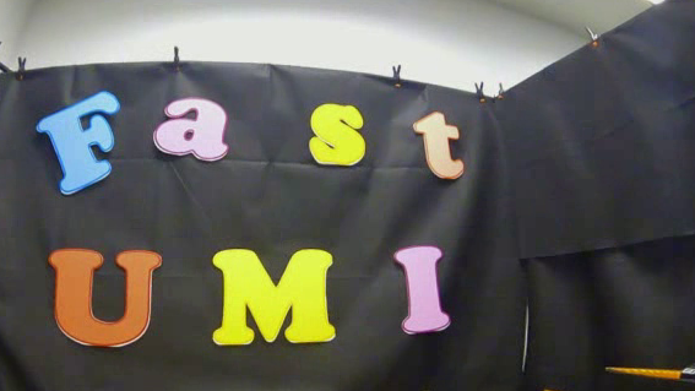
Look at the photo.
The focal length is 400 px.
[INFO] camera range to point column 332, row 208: 114.4 cm
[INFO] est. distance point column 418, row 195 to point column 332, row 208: 27.8 cm
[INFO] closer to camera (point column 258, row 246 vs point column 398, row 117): point column 258, row 246
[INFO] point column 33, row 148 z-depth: 90.5 cm
